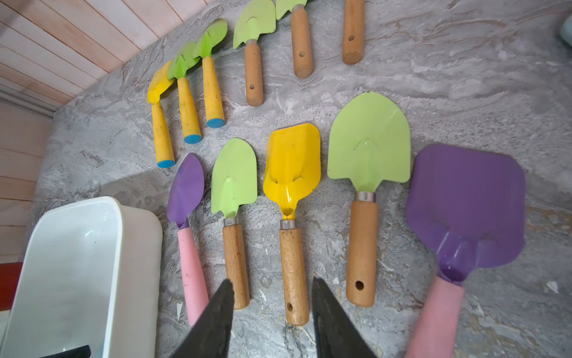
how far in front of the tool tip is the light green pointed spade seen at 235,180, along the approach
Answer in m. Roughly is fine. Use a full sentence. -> Measured along the approach axis, the fingertips are short of the light green pointed spade seen at 235,180 by 0.16 meters.
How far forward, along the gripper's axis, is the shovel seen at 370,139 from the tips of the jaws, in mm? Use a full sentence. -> For the fingertips to be even with the shovel seen at 370,139, the arm must advance 128 millimeters.
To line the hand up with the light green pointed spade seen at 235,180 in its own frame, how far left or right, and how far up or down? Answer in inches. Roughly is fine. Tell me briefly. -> You'd move 2 inches left and 1 inch down.
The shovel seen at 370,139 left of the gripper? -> no
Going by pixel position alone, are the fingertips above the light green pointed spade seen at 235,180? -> No.
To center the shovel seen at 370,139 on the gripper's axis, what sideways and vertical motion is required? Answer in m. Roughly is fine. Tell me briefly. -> Move the gripper 0.09 meters right and 0.03 meters up.
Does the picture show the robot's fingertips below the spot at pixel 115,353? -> No.
